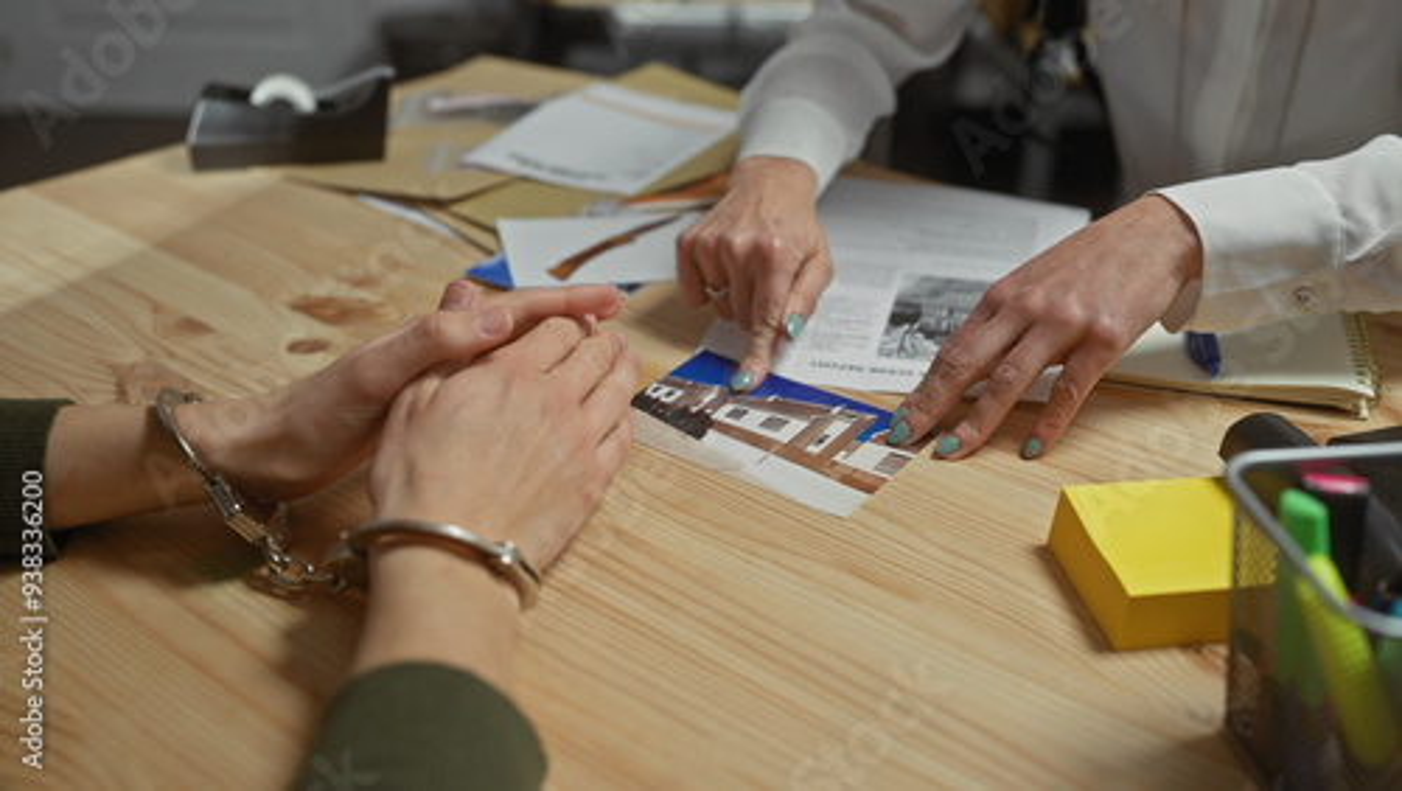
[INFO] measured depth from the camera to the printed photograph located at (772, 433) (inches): 34.3
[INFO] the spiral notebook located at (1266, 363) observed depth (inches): 35.5
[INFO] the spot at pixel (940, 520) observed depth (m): 0.810
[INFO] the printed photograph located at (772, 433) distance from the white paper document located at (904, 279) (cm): 17.7
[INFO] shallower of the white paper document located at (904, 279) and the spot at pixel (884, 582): spot at pixel (884, 582)
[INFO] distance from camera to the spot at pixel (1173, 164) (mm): 1144
